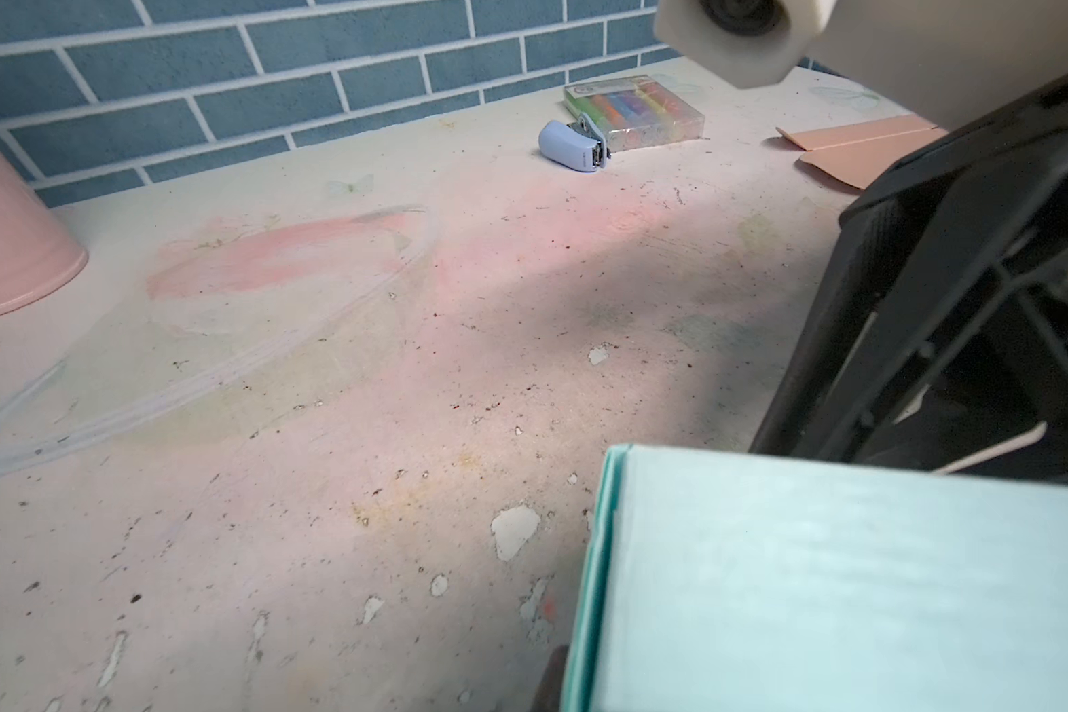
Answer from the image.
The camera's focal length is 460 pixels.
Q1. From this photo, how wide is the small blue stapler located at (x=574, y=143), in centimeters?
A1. About 6.2cm

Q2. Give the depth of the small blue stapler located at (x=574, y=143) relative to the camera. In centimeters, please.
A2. About 39.0cm

